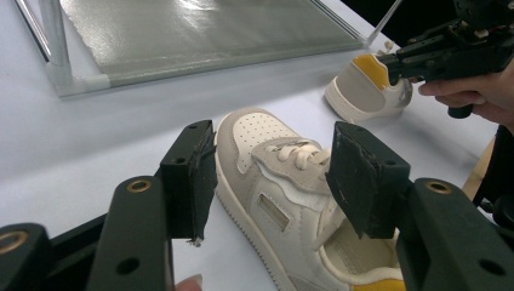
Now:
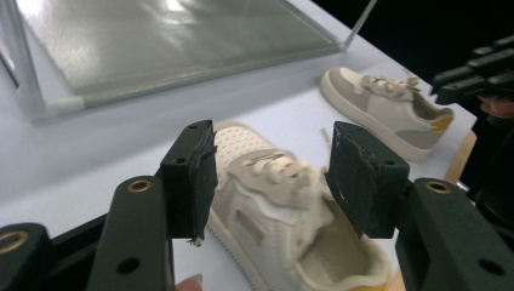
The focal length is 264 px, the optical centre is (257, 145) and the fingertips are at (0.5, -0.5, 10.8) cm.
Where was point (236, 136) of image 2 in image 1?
[260, 122]
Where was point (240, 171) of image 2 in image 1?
[265, 156]
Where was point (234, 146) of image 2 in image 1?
[258, 131]
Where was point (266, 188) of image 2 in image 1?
[292, 174]
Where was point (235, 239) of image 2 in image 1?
[256, 225]
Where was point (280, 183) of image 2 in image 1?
[307, 170]
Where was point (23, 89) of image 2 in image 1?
[53, 64]
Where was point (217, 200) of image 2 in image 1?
[239, 184]
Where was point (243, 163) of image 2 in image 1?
[268, 148]
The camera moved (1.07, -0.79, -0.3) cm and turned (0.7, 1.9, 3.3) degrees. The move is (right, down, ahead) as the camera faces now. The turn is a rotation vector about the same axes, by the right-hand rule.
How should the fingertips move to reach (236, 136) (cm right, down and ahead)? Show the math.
In image 1: (260, 122)
Lens distortion: small
Without the rotation = (260, 122) rotated by (-0.7, -1.9, -3.3) degrees = (250, 125)
Shift in x = 250 − 236 = 14 px
Pixels from centre = 250 − 257 = -7 px
Depth = (focal length × move right − pixels from centre × move ahead) / shift = (264 × 1.07 − (-7) × (-0.3)) / 14 = (282.48 − 2.1) / 14 = 280.38 / 14 = 20.0 cm
Right of the camera = (x − centre x) × depth / focal length = (236 − 257) × 20.0 / 264 = -1.6 cm
Down from the camera = (y − centre y) × depth / focal length = (136 − 145) × 20.0 / 264 = -0.7 cm
From the fingertips = (right, down, depth) − fingertips = (-1.6, -0.7, 20.0) − (0.5, -0.5, 10.8) = (-2.1, -0.2, 9.2) cm
Between the fingers? no
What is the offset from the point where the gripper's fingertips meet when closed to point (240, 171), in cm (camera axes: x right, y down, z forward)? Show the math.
In image 1: (265, 156)
Lens distortion: small
Without the rotation = (265, 156) rotated by (-0.7, -1.9, -3.3) degrees = (257, 159)
Shift in x = 257 − 240 = 17 px
Pixels from centre = 257 − 257 = 0 px
Depth = (focal length × move right − pixels from centre × move ahead) / shift = (264 × 1.07 − 0 × (-0.3)) / 17 = (282.48 − 0) / 17 = 282.48 / 17 = 16.6 cm
Right of the camera = (x − centre x) × depth / focal length = (240 − 257) × 16.6 / 264 = -1.1 cm
Down from the camera = (y − centre y) × depth / focal length = (171 − 145) × 16.6 / 264 = 1.6 cm
From the fingertips = (right, down, depth) − fingertips = (-1.1, 1.6, 16.6) − (0.5, -0.5, 10.8) = (-1.6, 2.1, 5.8) cm
Between the fingers? no
